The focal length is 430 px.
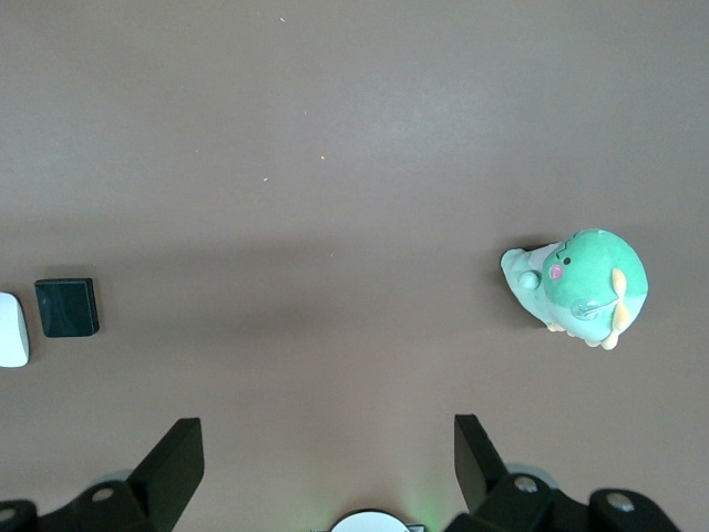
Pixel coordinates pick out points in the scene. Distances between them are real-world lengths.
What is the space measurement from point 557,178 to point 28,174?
28.68 inches

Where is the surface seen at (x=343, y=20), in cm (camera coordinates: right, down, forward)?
(-1.7, -31.7, 54.6)

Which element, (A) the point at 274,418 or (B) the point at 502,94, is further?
(A) the point at 274,418

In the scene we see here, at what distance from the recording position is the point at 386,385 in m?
0.656

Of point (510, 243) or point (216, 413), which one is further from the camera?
point (216, 413)

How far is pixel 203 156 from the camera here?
1.901 ft

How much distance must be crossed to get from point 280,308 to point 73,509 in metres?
0.529

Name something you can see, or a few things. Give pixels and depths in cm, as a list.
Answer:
- phone (67, 306): 60.1 cm
- mouse (11, 329): 60.8 cm

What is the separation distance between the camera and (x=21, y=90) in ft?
1.826

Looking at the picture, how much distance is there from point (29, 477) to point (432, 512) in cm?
65.3

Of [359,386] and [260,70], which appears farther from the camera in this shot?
[359,386]

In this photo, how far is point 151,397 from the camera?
2.144 feet

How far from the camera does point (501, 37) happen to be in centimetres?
55.3

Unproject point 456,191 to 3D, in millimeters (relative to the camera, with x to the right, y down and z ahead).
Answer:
(139, -106, 595)

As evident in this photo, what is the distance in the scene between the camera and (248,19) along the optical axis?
0.544 m

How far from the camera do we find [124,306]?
622mm

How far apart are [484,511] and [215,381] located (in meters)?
0.618

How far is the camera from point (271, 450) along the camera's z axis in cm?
67.7
